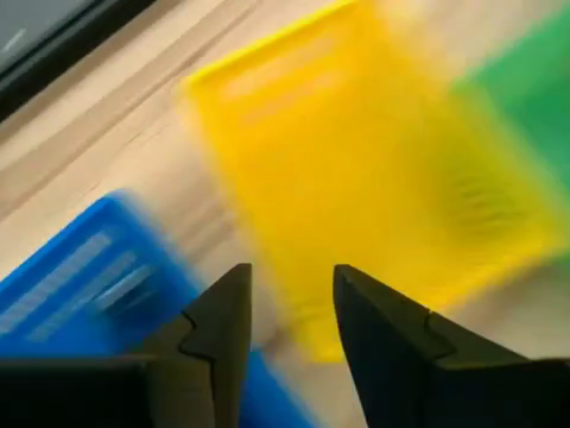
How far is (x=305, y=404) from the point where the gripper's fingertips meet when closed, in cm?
11.4

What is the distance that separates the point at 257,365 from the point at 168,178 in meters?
0.134

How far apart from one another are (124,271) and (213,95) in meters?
0.105

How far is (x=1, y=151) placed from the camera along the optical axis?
25.4 centimetres

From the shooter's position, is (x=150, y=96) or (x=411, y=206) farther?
(x=150, y=96)

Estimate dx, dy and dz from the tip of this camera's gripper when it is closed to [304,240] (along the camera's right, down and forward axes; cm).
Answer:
(0.8, -0.5, 11.0)

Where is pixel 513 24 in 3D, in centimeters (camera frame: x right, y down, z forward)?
(14.8, -12.3, 25.9)

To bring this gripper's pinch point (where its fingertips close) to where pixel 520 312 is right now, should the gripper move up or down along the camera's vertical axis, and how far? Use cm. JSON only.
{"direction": "down", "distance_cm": 3.0}

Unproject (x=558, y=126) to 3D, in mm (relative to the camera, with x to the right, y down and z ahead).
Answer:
(157, -50, 231)

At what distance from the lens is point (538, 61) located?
0.688 ft

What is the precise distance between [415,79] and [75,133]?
0.217 metres

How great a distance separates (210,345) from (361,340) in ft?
0.123

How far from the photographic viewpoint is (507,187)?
0.564ft

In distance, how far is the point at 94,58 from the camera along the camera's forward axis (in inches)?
10.79

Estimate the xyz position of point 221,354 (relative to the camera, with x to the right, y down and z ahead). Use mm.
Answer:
(-11, 24, 66)

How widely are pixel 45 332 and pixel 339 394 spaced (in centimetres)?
15.9

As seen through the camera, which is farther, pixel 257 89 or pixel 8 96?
pixel 8 96

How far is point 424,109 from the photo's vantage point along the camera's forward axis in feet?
0.667

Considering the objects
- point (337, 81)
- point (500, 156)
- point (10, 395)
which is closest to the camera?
point (10, 395)

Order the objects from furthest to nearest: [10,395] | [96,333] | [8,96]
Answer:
[8,96], [96,333], [10,395]

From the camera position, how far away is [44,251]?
0.546ft

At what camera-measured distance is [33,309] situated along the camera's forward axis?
0.183 m

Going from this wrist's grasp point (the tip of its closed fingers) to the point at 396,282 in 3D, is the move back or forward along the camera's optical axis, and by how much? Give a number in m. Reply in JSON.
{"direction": "forward", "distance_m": 0.100}

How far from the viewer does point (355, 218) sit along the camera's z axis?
0.731ft

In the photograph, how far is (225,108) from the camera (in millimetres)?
213

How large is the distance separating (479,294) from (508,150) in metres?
0.078

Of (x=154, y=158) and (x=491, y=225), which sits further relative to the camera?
(x=154, y=158)
